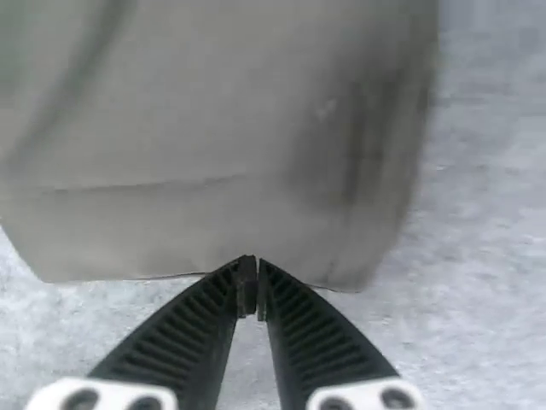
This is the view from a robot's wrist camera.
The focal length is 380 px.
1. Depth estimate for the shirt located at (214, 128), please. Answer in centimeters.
15.9 cm
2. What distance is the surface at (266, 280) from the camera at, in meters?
0.120 m
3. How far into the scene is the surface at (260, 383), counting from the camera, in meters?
0.241 m
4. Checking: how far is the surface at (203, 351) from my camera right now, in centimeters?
9.0 cm
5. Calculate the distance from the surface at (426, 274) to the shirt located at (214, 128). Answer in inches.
5.0 in
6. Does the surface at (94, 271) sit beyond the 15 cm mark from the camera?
Yes
